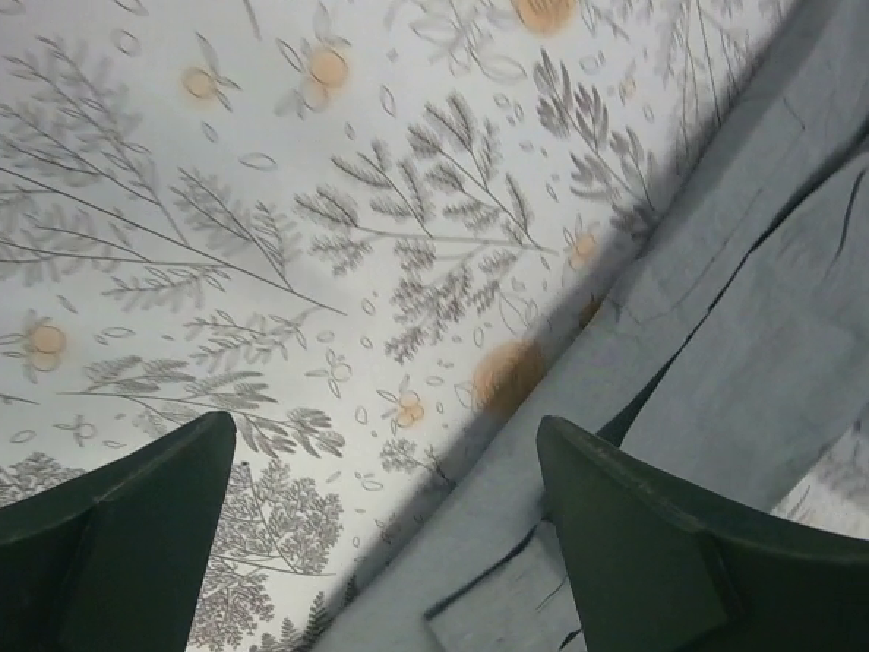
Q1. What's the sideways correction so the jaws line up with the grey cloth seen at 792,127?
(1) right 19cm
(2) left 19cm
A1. (1)

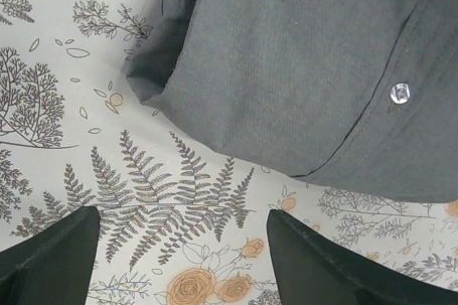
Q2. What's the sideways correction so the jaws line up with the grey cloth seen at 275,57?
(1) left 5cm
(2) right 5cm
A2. (2)

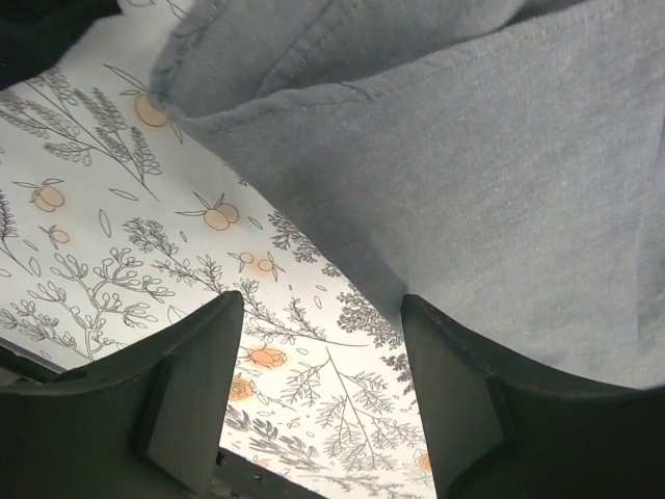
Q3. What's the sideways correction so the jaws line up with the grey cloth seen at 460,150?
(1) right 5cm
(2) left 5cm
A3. (1)

